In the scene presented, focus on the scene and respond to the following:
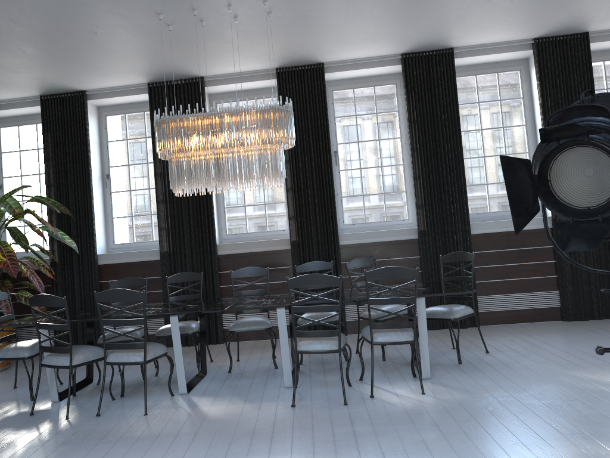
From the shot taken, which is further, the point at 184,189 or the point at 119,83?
the point at 119,83

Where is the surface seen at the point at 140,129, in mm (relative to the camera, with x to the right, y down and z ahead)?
(-2218, -1058, 7107)

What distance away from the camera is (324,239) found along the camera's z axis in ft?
21.0

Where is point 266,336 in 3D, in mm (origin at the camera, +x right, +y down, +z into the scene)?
(-470, 1574, 6454)

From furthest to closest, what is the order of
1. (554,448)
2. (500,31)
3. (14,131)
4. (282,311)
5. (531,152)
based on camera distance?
(14,131) > (531,152) > (500,31) > (282,311) > (554,448)

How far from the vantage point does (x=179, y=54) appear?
5754mm

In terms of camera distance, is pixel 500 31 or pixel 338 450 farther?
pixel 500 31

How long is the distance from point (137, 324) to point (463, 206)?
3936 millimetres

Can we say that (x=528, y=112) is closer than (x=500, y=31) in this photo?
No

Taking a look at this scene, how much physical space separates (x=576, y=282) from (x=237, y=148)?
4192 millimetres

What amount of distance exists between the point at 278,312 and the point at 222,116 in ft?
5.68

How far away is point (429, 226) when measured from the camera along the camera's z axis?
624 centimetres

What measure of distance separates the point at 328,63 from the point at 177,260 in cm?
305

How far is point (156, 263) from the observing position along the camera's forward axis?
261 inches

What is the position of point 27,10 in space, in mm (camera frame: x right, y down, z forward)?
(-2332, -1655, 4430)

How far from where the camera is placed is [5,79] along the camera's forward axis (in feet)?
19.9

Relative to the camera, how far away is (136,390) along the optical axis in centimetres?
466

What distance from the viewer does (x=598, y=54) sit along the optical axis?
6.52 m

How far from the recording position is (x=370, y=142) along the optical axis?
22.3ft

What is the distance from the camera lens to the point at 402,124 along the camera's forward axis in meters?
6.72

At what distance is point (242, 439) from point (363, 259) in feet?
8.58

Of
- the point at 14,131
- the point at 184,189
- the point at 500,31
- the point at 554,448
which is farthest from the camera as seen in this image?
the point at 14,131

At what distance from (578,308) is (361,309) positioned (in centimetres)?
246
